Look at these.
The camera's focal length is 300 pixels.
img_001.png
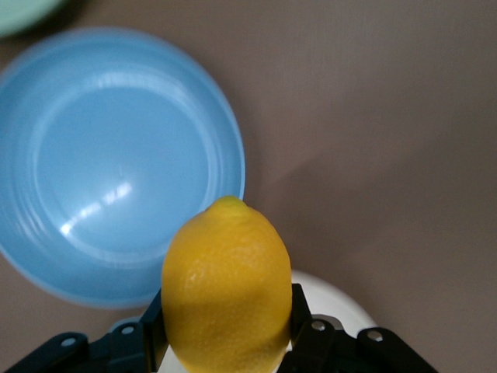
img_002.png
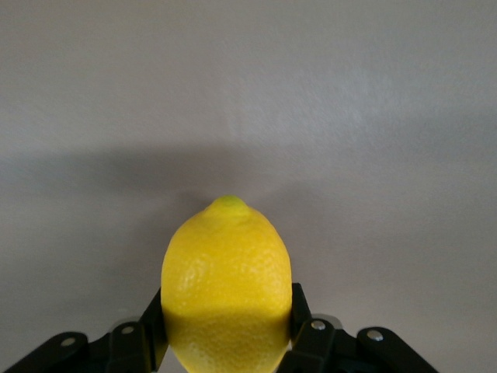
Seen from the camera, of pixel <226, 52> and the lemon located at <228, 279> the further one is pixel <226, 52>.
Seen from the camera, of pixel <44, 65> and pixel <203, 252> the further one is pixel <44, 65>.
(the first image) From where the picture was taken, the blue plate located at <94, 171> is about 228 millimeters away.
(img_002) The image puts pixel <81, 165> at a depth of 183 millimeters.
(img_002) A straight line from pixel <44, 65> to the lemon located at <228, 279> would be 165 millimeters long.
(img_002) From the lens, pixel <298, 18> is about 174 millimeters away.
